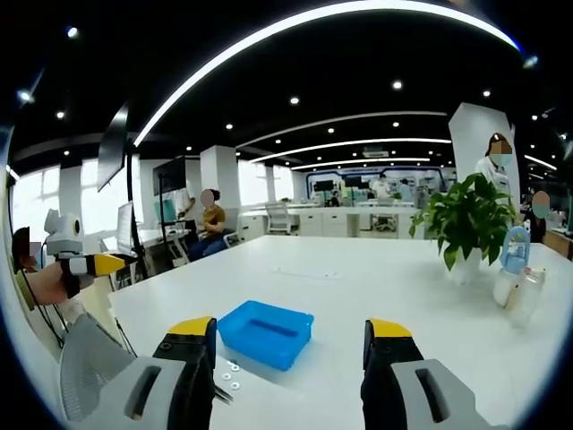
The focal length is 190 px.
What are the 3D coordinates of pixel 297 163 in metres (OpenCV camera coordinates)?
(0.263, -2.015, 5.572)

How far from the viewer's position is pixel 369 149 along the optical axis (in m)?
5.077

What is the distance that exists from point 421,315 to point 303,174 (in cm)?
575.0

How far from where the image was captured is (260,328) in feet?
1.232

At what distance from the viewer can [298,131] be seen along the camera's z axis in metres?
4.104

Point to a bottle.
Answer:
(515, 268)

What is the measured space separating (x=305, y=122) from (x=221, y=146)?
1960mm

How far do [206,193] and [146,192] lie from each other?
2446 mm

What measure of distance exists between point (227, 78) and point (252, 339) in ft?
9.246

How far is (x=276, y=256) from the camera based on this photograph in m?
0.912

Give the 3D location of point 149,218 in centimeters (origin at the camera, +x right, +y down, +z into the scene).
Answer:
(-321.6, -24.9, 346.8)

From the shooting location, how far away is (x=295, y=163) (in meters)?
5.569

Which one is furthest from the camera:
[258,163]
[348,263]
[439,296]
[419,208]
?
[258,163]

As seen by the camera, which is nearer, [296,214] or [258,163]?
[296,214]

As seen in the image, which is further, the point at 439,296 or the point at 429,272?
the point at 429,272

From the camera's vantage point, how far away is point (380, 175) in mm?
5166

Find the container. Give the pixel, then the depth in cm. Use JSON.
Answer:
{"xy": [265, 332], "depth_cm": 36.1}

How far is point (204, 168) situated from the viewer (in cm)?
398.8

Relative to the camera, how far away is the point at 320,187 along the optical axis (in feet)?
17.848
